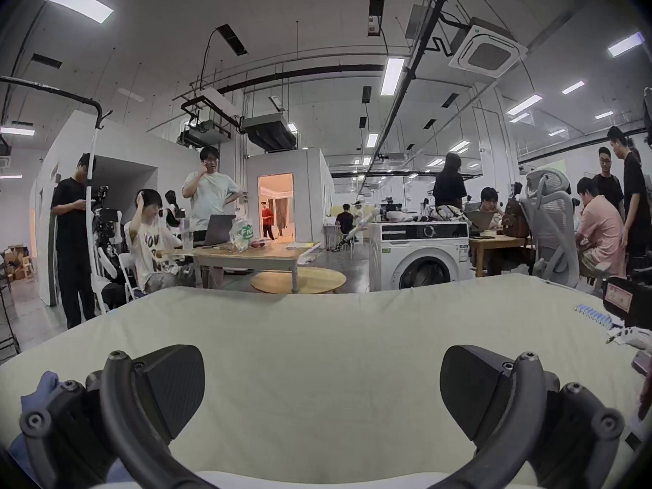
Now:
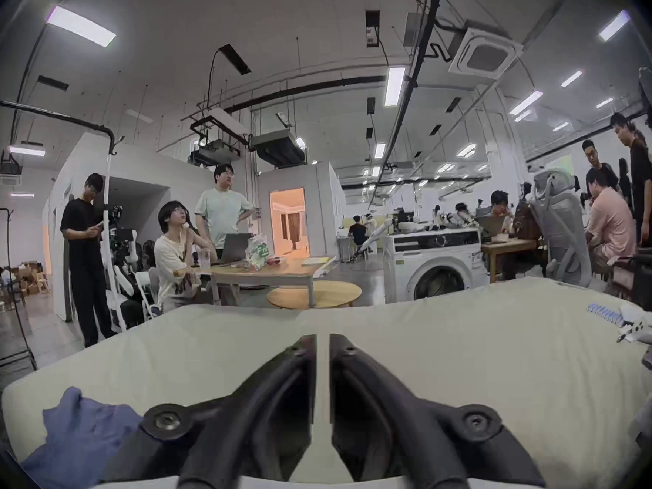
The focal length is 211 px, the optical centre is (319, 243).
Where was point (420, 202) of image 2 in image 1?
[409, 194]
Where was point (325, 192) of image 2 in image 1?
[314, 178]
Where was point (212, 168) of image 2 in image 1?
[200, 150]
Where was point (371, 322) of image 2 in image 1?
[354, 311]
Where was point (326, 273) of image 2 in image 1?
[311, 261]
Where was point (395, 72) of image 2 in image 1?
[394, 63]
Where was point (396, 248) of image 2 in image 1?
[383, 236]
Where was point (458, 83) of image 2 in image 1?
[457, 79]
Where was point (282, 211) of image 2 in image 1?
[270, 196]
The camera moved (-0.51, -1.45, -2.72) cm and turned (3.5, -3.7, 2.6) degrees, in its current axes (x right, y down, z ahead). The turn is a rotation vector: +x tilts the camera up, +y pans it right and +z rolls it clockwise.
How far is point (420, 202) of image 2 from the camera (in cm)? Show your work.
Match in image 1: (409, 194)
Lens distortion: too large to triangulate
Depth ~ 707.6 cm
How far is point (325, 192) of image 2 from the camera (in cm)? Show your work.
Match in image 1: (314, 178)
Lens distortion: small
With the camera's turn undone = (314, 178) rotated by (-3.5, 3.7, -2.6) degrees = (325, 192)
Shift in x = 325 - 325 = 0 px, too small to triangulate
Depth ~ 614.1 cm
